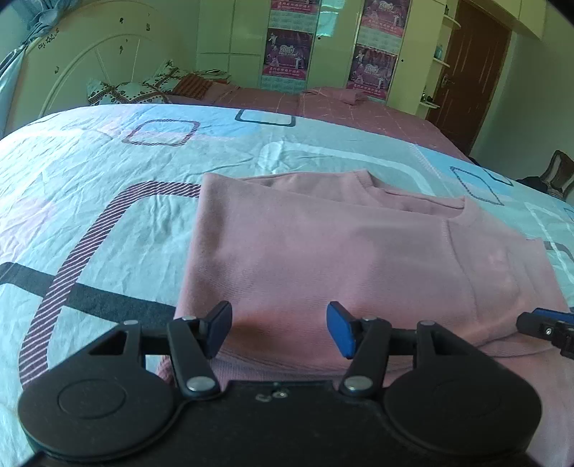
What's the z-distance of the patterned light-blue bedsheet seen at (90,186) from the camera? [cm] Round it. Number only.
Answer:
25
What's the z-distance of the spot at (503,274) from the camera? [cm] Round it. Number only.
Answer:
22
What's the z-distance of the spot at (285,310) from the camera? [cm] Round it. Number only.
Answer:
18
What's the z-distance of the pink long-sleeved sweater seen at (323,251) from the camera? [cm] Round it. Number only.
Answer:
21
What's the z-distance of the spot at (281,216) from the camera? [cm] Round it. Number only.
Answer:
25
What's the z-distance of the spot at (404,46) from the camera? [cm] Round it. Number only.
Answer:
167
